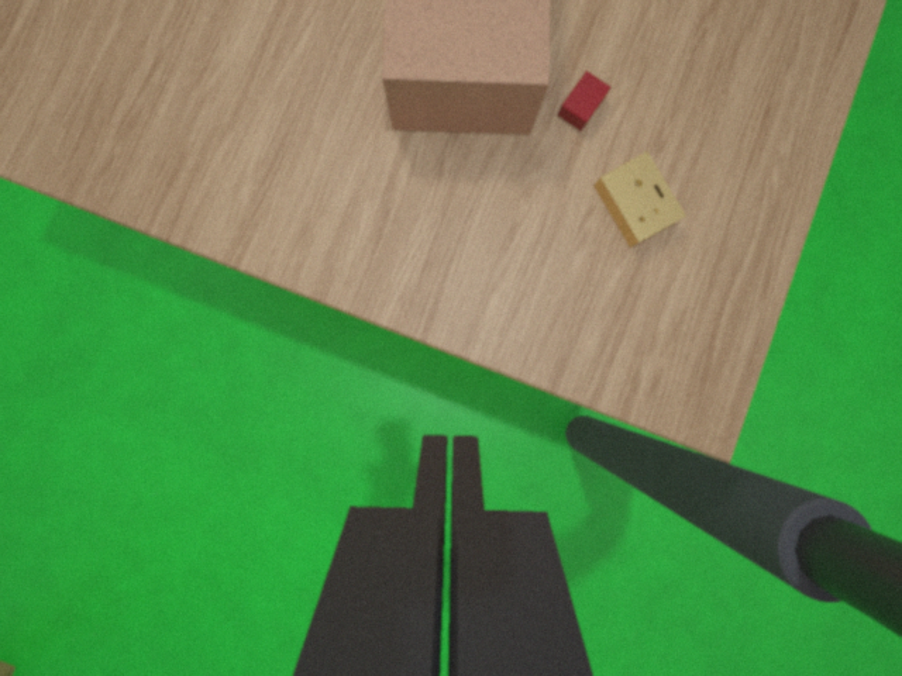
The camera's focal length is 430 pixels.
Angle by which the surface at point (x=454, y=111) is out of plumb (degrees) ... 0
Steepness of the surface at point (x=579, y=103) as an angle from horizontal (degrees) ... 0
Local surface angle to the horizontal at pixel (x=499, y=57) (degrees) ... 0
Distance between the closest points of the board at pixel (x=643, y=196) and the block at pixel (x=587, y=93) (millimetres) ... 52
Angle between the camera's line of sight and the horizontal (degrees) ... 86
